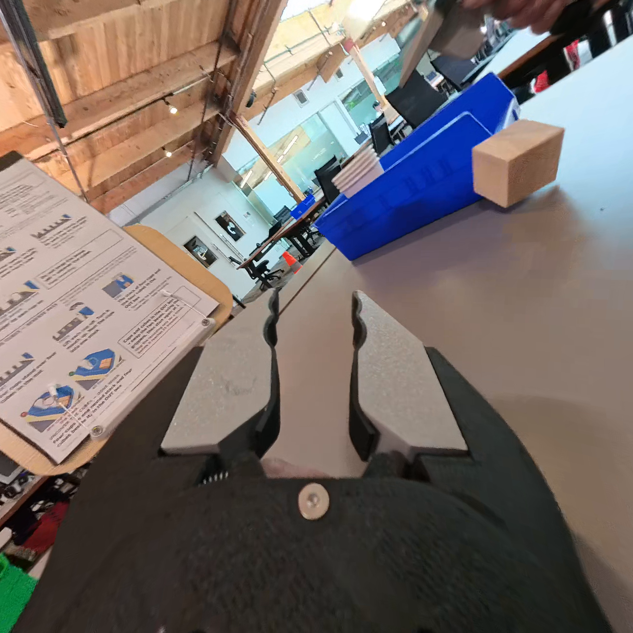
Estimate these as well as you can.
> Judging by depth only, is the blue bin at pixel column 411, row 192 nearer to the viewer than the spot at pixel column 325, row 368?
No.
> Need depth of the grey table at pixel column 513, row 325 from the camera. (Unit: millimetres)
180
> What's the distance to the spot at pixel column 462, row 271 from the camera position in millimetres?
264
> Depth reading at the spot at pixel column 280, row 8 in millimetres?
3742
> How far does the camera sit from the wooden cube at pixel column 517, row 164 in millimetres?
233
> What's the distance from my viewpoint to the spot at pixel column 0, row 36 in millimetres?
2037
> Compute the depth of the spot at pixel column 631, row 301 in camera coordinates. (Unit: millimetres)
143
